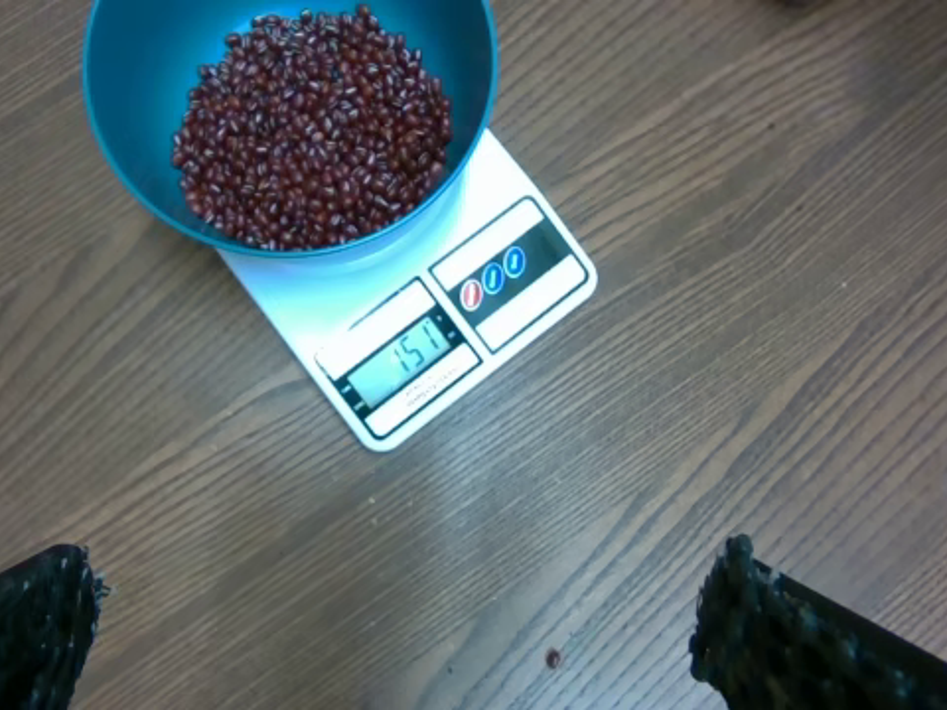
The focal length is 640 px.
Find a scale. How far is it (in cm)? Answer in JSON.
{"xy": [535, 247], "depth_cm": 33.7}
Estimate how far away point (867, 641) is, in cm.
6.7
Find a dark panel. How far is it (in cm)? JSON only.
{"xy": [494, 277], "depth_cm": 33.4}
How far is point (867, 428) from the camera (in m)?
0.347
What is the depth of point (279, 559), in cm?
33.1
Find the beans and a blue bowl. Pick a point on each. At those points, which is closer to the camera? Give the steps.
Beans: pixel (312, 129), depth ~ 31.0 cm
Blue bowl: pixel (123, 141), depth ~ 26.7 cm
Compare the depths: 26.7 < 31.0
Answer: blue bowl
